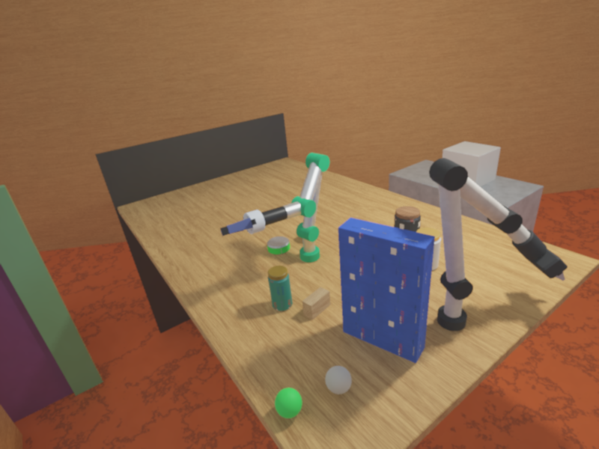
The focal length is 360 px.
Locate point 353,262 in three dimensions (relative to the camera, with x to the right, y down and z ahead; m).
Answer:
(0.122, 0.086, 0.815)

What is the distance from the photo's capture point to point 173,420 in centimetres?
173.9

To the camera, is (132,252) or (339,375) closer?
(339,375)

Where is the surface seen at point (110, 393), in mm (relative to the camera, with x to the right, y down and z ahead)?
(-1014, 905, 1915)

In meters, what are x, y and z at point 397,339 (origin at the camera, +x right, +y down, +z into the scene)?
(0.228, 0.268, 0.834)

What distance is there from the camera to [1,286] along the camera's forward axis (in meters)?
1.586

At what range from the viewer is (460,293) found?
85.5 cm

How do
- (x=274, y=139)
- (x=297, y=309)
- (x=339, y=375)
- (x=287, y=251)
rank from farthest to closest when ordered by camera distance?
(x=274, y=139) → (x=287, y=251) → (x=297, y=309) → (x=339, y=375)

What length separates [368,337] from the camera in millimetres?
891

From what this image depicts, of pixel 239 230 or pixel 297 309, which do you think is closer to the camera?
pixel 239 230

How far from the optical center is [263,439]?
161.2cm

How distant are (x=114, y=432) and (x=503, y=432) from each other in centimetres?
177.7

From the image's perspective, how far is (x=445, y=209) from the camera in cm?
76.4

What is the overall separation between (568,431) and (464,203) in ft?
4.021

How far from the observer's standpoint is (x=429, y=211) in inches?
59.47

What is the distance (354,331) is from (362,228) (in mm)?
296

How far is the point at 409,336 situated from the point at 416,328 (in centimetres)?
3.4

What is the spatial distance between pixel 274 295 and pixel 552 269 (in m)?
0.698

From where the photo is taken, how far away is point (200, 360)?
2.060 meters

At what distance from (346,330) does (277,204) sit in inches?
35.62

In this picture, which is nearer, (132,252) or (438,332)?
(438,332)

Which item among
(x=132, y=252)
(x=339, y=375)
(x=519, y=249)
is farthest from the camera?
(x=132, y=252)

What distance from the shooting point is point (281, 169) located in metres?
2.193
